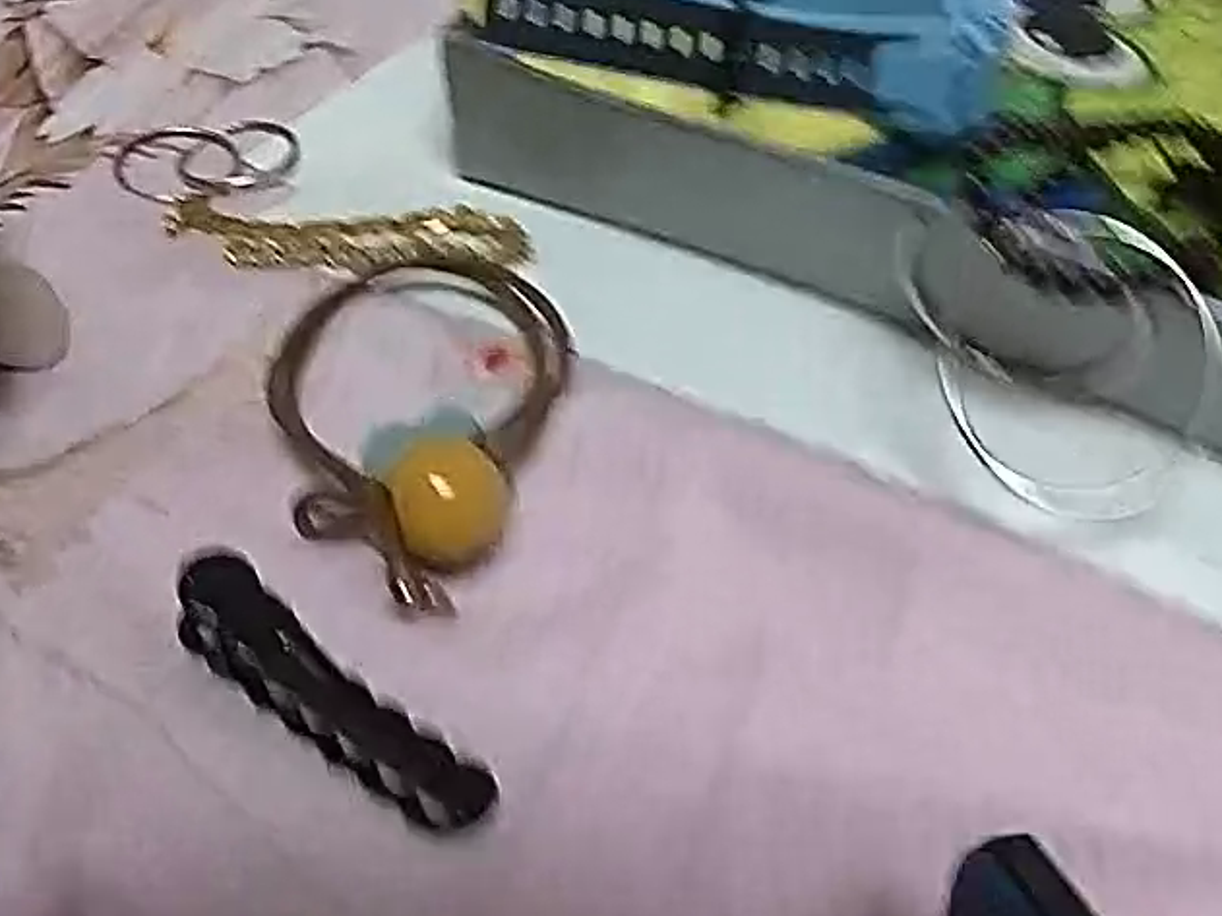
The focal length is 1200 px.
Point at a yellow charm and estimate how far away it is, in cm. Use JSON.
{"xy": [448, 492], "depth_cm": 17.3}
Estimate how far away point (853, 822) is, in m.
0.144
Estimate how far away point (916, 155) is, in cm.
22.9
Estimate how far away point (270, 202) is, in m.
0.254
